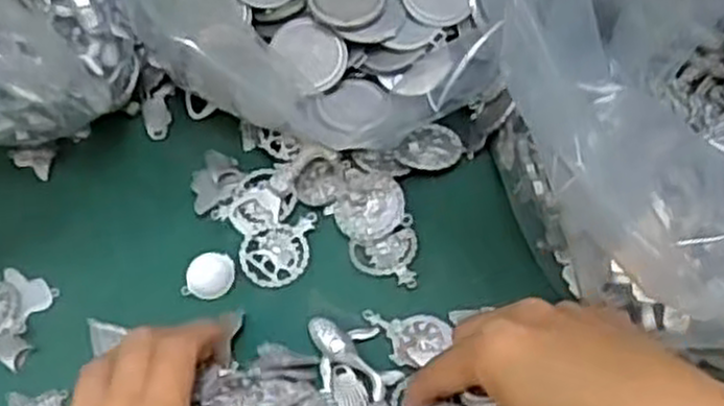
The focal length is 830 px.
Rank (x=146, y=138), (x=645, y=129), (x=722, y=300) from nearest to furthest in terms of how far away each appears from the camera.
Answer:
1. (x=722, y=300)
2. (x=645, y=129)
3. (x=146, y=138)

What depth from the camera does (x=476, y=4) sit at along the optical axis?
43.9 cm

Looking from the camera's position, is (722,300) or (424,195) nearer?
(722,300)

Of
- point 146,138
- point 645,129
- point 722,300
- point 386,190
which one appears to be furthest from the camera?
point 146,138

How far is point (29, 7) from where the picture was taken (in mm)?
448

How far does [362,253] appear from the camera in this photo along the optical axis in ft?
1.39

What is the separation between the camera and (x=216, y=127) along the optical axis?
48.1 cm

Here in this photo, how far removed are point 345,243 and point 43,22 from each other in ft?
0.65

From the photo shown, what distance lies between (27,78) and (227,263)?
14.3 centimetres

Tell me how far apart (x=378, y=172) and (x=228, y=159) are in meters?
0.09

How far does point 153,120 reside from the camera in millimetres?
487

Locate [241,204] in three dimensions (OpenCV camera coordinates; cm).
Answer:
(-6.4, 0.1, 44.5)

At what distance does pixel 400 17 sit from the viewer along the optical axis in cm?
43.1

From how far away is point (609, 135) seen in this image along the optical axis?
40.3 centimetres

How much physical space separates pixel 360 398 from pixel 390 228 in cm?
9.2

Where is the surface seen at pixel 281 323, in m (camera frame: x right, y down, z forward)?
(-0.040, 0.059, 0.408)

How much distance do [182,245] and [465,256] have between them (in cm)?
14.8

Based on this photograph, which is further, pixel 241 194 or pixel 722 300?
pixel 241 194

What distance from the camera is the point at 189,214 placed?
448mm

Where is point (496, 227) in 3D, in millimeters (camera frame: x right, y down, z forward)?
(68, 12, 418)

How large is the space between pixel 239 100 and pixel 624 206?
0.672 ft

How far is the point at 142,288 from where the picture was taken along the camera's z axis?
0.43m

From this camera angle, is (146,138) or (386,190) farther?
(146,138)
